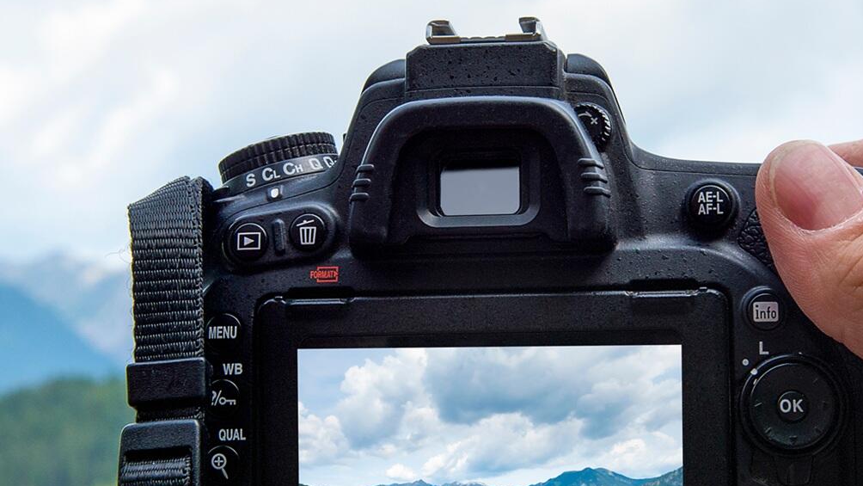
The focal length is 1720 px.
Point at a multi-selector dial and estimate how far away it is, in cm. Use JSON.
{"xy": [790, 404], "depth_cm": 27.7}
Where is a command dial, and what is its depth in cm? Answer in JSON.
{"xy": [279, 158], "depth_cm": 29.1}
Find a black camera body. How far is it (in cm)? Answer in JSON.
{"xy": [535, 288], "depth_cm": 27.9}
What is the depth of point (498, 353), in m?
0.278
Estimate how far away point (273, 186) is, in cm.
28.8
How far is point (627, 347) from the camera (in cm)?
27.8
